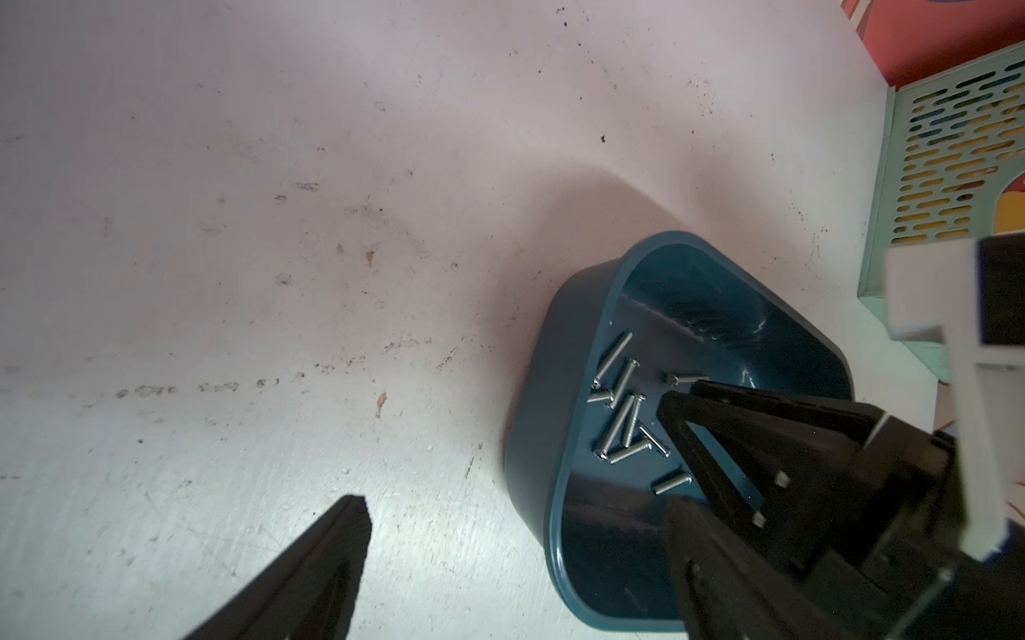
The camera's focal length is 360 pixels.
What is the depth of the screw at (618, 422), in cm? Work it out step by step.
Actual size ≈ 4.0 cm
Opposite edges: (598, 456), (632, 401)
Apparent size = √((632 - 598)² + (456 - 401)²) = 65 px
Depth = focal length · actual size / apparent size = 360 · 4.0 / 65 = 22.2 cm
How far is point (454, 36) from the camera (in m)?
0.180
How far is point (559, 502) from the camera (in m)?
0.132
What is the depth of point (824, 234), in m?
0.364
